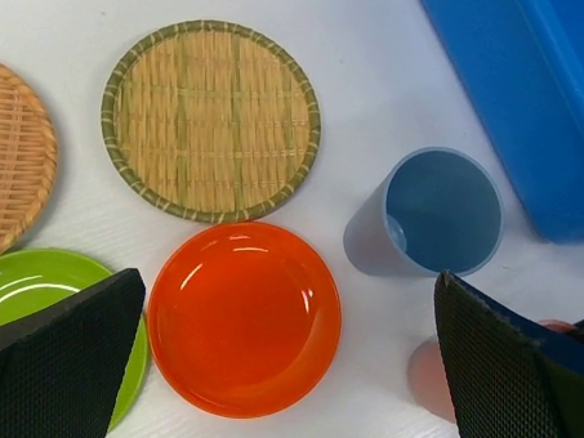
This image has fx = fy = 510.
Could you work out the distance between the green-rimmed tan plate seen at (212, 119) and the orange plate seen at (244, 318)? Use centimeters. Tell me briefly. Looks like 16.9 centimetres.
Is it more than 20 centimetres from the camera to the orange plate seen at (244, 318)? Yep
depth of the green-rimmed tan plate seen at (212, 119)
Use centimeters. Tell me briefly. It's about 43.1 centimetres away.
